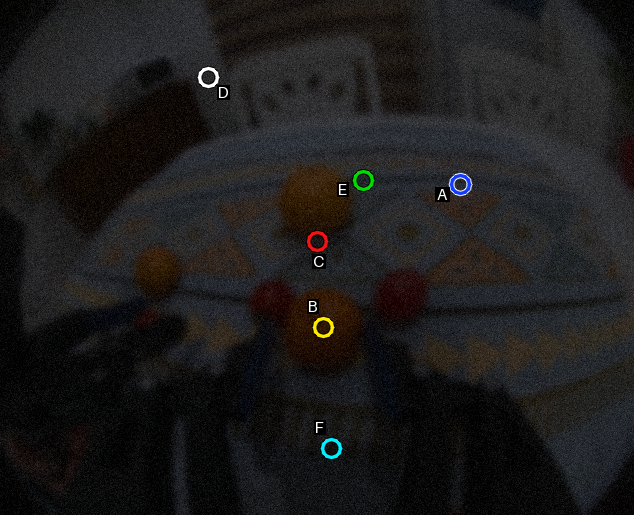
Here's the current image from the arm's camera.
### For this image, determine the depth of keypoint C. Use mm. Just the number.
189

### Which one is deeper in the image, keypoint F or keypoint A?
keypoint A

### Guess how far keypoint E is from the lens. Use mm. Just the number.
222

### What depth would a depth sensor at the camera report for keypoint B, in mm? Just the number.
111

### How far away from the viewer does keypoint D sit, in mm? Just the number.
1318

